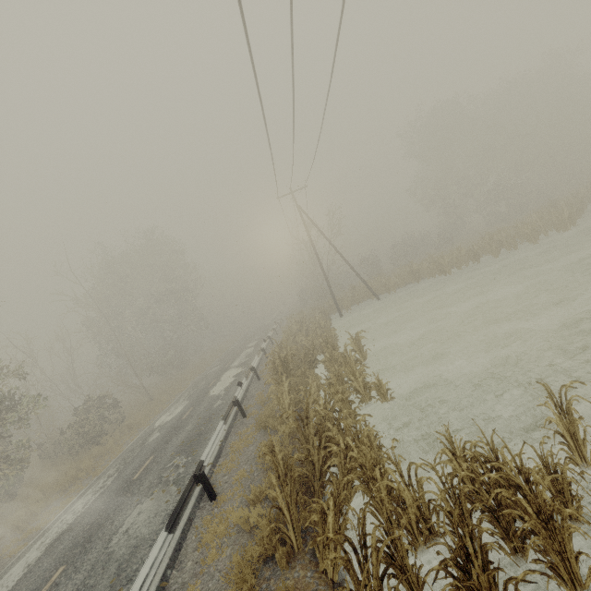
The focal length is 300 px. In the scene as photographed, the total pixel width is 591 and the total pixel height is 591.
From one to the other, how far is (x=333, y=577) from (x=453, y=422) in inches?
188

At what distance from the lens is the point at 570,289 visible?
12.1m

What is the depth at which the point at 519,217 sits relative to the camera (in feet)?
108

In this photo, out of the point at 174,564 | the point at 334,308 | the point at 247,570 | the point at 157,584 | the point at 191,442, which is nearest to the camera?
the point at 247,570

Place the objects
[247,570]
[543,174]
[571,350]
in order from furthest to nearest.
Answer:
[543,174] > [571,350] > [247,570]

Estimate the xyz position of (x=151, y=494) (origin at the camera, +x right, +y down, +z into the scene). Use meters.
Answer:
(-4.73, 6.56, 9.74)

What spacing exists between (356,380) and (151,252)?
33.9 metres

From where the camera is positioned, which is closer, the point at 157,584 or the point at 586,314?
the point at 157,584

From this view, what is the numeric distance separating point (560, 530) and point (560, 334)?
803 cm

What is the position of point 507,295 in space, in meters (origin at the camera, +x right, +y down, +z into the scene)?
(10.46, 0.02, 14.58)

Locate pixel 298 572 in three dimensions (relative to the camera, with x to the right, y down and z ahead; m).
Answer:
(0.06, 4.84, 5.17)

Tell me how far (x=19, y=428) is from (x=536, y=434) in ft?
70.0

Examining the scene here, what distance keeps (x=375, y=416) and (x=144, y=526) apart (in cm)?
742

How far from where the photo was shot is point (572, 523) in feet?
14.1

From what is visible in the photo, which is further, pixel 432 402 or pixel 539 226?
pixel 539 226

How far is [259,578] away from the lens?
536cm

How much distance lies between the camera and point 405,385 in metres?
10.9

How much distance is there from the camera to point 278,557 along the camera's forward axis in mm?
5355

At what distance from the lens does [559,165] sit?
113ft

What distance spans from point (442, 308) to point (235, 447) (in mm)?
13409
